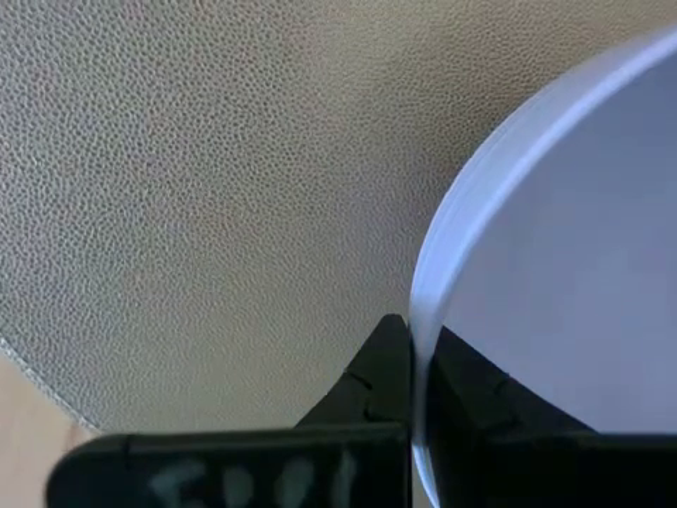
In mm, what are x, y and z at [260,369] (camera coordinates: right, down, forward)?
(-28, 42, 169)

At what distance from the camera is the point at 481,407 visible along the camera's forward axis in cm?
6.3

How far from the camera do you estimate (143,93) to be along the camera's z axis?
0.426 ft

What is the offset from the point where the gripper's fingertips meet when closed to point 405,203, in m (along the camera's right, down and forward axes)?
(0.003, -0.037, 0.045)

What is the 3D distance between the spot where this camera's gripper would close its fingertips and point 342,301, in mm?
58

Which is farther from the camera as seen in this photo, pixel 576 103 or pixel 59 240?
pixel 59 240

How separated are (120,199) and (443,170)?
0.328 feet

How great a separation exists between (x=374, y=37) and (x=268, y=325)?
0.326 feet

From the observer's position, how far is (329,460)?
3.5 cm

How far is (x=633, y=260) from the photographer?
5.13 inches

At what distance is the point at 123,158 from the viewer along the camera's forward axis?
0.135 metres

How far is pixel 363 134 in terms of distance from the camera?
0.142 metres

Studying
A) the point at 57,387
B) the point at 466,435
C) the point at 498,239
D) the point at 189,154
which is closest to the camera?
the point at 466,435

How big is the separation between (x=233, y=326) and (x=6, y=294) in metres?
0.067

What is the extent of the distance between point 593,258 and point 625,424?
56 millimetres

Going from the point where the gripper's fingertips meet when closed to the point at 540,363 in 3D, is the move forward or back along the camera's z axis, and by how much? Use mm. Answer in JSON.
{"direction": "forward", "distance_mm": 22}

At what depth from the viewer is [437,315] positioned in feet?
0.276

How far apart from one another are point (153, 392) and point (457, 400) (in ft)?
0.431

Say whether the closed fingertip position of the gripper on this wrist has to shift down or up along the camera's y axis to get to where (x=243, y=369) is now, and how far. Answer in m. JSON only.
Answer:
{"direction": "down", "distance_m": 0.022}

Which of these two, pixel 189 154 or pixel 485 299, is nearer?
pixel 485 299

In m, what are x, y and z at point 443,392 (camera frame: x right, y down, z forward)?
(0.018, 0.024, 0.076)

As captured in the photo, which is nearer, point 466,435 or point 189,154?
point 466,435

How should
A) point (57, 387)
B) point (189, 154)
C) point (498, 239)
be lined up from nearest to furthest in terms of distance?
1. point (498, 239)
2. point (189, 154)
3. point (57, 387)

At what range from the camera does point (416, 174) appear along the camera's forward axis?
149mm

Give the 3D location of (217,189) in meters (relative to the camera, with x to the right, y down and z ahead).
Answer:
(-0.036, -0.019, 0.143)

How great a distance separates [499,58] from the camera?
140 mm

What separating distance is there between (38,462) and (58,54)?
0.457 feet
